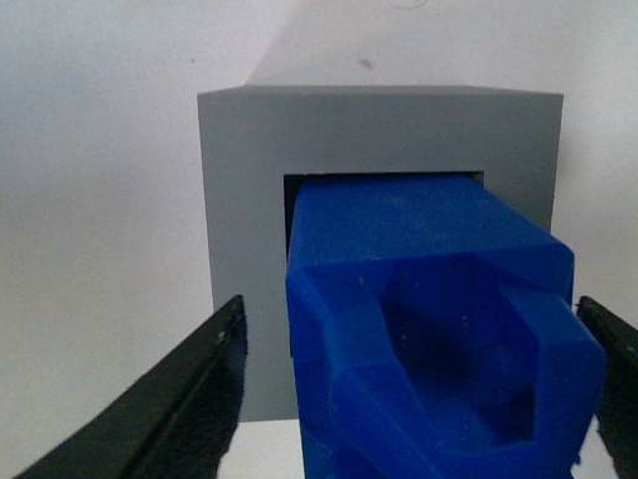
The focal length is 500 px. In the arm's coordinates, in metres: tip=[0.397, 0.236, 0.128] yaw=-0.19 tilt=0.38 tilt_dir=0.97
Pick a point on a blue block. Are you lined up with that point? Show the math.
Blue block: at (450, 367)
Spot straight below the gripper: (399, 308)
Gap right in the image ≈ 0.003 m
Gap up in the image ≈ -0.001 m
Image right, in the arm's axes = (cos(yaw), sin(yaw)) = (cos(-0.19), sin(-0.19)) = (0.982, -0.189)
Image up, in the arm's axes = (-sin(yaw), cos(yaw)) = (0.189, 0.982)
Move = gap right × image right + gap up × image up = 0.003 × (0.982, -0.189) + (-0.001) × (0.189, 0.982) = (0.003, -0.002) m
New position = tip + move = (0.397, 0.236) + (0.003, -0.002) = (0.400, 0.234) m
Length of the move = √(0.003² + (-0.002)²) = 0.004 m
Lined up (within 0.02 m)? 0.004 < 0.02, so yes
